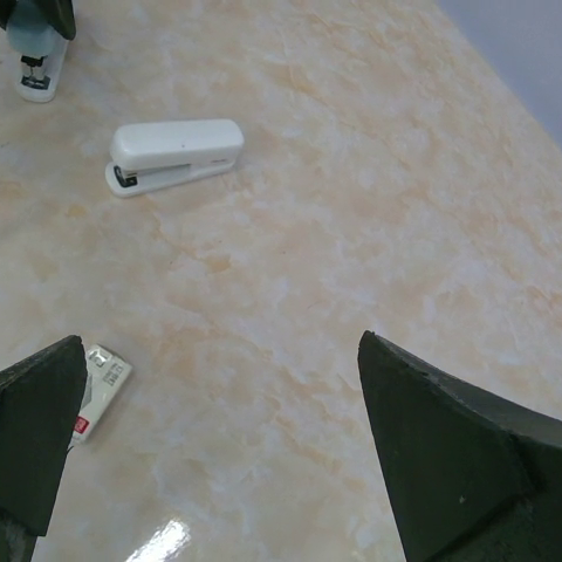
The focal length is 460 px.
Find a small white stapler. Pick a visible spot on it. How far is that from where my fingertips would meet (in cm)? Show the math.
Where the fingertips would meet: pixel (223, 347), depth: about 14.9 cm
Small white stapler: pixel (156, 157), depth: about 31.4 cm
Ahead = object depth - fingertip depth = 31.4 - 14.9 = 16.5 cm
Right of the fingertips: about -5.0 cm
Down from the fingertips: about -10.7 cm
Total distance = sqrt(ahead^2 + right^2 + down^2) = sqrt(16.5^2 + (-5.0)^2 + (-10.7)^2) = 20.3 cm
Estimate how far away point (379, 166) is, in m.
0.431
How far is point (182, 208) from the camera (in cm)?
36.1
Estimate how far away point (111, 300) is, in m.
0.324
